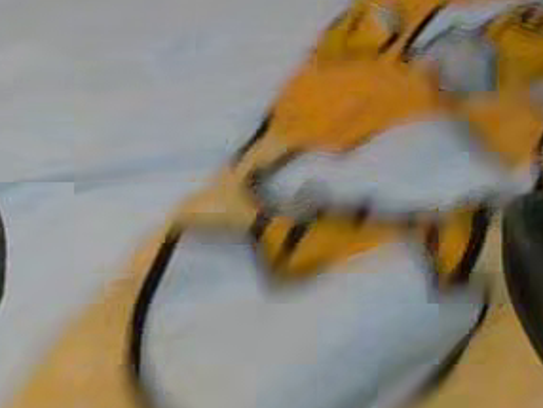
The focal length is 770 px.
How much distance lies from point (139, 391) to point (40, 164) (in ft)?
0.57

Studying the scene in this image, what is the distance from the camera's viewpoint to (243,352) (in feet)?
0.99

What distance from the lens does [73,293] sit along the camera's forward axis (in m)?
0.33

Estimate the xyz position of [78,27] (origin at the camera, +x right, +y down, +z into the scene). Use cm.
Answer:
(-14.3, -13.0, 55.3)

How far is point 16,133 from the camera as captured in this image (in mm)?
432

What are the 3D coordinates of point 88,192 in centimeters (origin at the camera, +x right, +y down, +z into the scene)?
(-9.4, -0.5, 39.0)

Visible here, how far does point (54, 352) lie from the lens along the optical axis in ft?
0.98

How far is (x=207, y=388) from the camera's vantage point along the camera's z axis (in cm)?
28.8

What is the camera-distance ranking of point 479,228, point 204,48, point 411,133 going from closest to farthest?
point 479,228, point 411,133, point 204,48

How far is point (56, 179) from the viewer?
0.40 meters

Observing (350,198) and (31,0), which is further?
(31,0)

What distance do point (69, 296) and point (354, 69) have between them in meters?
0.25

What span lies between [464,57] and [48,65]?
0.27m

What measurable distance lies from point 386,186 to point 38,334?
17.5cm

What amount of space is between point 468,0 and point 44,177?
0.35 metres

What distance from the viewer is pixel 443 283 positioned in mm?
319

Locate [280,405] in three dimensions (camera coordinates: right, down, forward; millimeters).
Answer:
(2, 71, 280)

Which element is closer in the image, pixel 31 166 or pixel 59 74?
pixel 31 166

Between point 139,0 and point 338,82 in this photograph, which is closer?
point 338,82

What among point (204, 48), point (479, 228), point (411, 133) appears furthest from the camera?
point (204, 48)

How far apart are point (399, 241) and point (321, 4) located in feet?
1.01

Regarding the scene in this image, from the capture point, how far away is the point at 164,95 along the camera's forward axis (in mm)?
476

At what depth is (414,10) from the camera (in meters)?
0.56
